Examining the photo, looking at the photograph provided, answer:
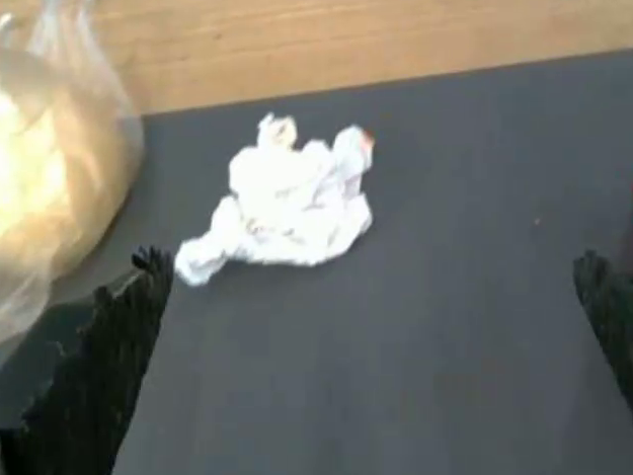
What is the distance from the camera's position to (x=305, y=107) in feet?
0.90

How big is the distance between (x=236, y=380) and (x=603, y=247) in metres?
0.16

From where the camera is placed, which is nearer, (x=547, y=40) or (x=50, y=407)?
(x=50, y=407)

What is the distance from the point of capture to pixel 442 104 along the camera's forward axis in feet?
0.88

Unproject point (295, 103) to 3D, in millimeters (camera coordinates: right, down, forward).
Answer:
(-11, -56, 276)

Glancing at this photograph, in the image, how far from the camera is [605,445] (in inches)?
6.68

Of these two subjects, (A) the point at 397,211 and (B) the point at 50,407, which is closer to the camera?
(B) the point at 50,407

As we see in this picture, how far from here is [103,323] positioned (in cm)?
9.5

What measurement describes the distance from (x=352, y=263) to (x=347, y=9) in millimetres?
159

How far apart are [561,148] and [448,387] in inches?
4.75

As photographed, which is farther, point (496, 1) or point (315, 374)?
point (496, 1)

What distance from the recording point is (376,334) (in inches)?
7.87

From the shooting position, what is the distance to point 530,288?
8.06 inches

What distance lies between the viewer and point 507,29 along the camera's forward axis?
0.975ft

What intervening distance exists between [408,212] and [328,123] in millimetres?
63

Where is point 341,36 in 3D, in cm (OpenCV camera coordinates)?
(1.6, -9.3, 30.8)

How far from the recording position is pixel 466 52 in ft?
0.95
